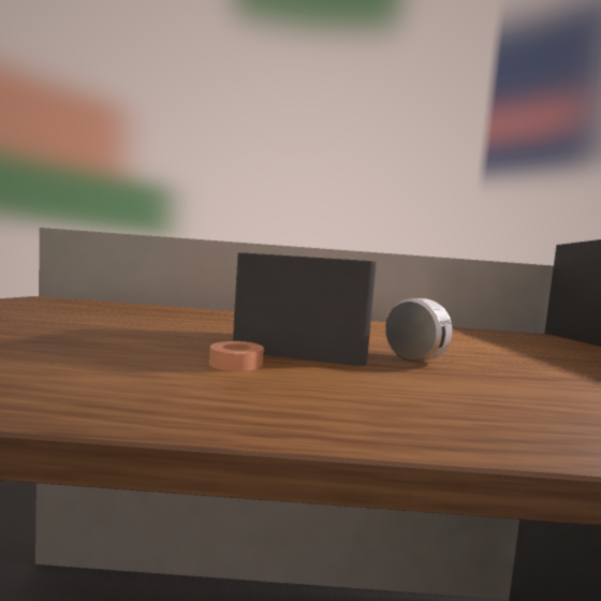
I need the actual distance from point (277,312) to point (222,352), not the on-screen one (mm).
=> 94 millimetres
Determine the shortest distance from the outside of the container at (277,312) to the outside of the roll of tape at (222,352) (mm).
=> 20 millimetres
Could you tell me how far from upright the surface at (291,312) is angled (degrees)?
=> 0 deg
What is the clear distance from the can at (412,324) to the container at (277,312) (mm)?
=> 24 millimetres
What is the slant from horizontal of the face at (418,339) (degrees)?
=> 90 deg
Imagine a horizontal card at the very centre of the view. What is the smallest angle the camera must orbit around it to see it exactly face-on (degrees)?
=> 86 deg
